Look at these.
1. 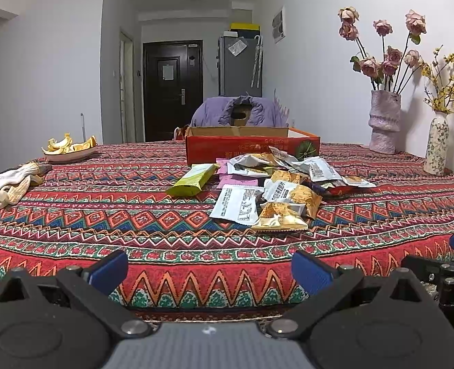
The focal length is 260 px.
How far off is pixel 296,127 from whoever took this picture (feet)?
Close to 6.9 feet.

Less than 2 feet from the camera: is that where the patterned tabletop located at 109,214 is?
yes

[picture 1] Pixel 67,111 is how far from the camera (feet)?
That's 8.4 feet.

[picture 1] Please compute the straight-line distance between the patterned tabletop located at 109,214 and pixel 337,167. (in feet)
Roughly 1.7 feet.

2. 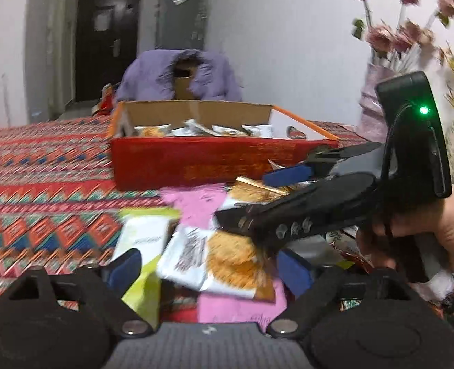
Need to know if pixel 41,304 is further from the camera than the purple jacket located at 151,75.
no

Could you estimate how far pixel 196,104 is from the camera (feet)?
1.6 feet, roughly.

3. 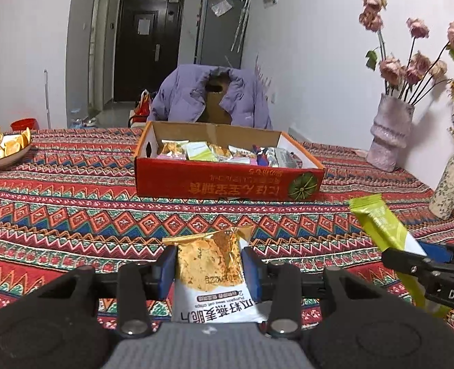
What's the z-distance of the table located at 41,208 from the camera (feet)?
About 1.1 feet from the camera.

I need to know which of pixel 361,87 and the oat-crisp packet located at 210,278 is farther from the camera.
Pixel 361,87, I'd say.

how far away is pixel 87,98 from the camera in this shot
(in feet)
9.7 feet.

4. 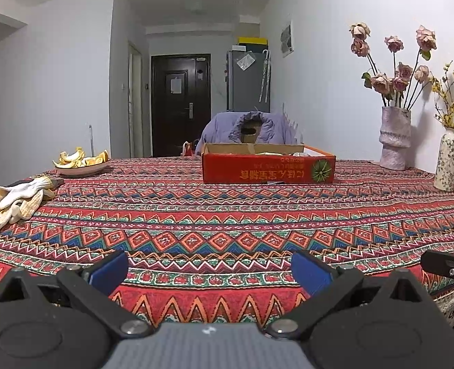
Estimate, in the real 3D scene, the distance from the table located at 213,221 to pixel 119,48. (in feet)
10.9 feet

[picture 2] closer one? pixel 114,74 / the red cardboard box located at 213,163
The red cardboard box located at 213,163 is nearer.

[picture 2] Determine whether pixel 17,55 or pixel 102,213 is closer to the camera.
That's pixel 102,213.

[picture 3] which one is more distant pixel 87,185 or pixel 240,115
I think pixel 240,115.

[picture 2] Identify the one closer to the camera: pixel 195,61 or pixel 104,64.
Pixel 195,61, it seems.

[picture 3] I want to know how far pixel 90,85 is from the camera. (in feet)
Depth: 10.3 feet.

